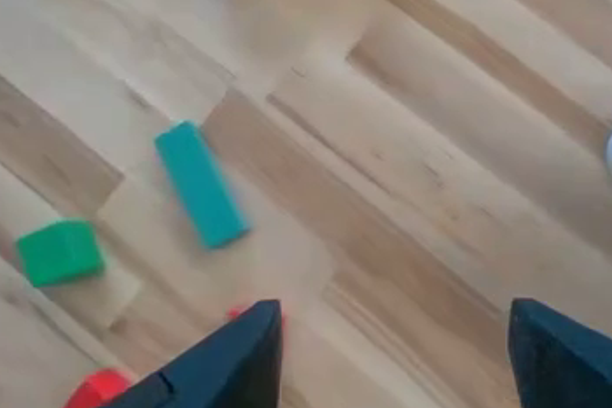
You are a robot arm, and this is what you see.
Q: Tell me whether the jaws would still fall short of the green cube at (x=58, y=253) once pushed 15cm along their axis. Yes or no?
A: Yes
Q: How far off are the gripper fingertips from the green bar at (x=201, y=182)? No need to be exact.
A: 24cm
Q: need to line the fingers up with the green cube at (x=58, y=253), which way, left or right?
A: Left
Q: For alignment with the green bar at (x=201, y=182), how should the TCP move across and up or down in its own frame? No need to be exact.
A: 10cm left, 4cm down
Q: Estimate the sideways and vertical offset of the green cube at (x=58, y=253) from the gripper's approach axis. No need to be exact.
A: 17cm left, 7cm down
